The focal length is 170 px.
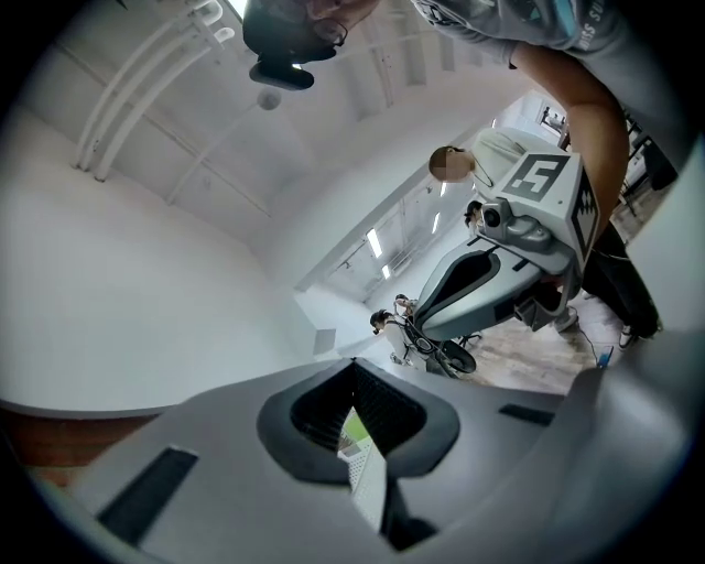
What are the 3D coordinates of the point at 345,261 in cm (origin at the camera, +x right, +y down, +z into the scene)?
(-18.0, -42.1, 363.2)

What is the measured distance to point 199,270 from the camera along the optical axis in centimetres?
90.3

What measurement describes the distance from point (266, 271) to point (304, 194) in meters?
1.008

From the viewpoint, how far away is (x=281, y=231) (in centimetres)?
177.4

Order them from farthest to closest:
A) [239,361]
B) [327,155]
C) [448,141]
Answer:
[327,155]
[448,141]
[239,361]

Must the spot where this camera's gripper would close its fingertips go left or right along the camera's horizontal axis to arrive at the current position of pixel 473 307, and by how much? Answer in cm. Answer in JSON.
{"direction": "right", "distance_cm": 7.6}

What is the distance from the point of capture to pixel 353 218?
1.549 m

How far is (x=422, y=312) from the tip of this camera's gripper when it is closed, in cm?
6.5

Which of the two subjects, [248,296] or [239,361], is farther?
[248,296]

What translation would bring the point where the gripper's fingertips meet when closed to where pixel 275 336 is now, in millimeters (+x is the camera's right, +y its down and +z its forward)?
(-598, 373, 1054)

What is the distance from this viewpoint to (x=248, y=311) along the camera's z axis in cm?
110.4

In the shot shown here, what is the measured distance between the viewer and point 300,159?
1723 millimetres

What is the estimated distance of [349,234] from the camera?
60.71 inches

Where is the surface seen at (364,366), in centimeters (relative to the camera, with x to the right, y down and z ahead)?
(0.7, 5.3, 9.6)

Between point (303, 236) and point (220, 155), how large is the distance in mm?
1205

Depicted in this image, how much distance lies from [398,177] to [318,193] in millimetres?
886

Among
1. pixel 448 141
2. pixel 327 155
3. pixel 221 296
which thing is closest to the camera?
pixel 221 296

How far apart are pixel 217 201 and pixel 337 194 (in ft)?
4.078

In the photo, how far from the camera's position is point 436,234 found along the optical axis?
5.550 m

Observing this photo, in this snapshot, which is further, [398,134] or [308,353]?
[398,134]

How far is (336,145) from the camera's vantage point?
1886 millimetres

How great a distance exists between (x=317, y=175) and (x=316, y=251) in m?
1.049

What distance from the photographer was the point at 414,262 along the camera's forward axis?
5548mm

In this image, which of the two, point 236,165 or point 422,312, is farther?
point 236,165

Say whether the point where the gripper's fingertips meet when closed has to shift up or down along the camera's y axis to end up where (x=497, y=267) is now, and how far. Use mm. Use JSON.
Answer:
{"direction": "up", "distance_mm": 64}

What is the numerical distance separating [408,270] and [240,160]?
17.419ft

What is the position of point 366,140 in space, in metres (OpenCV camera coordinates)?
(0.166, -1.827, 1.781)
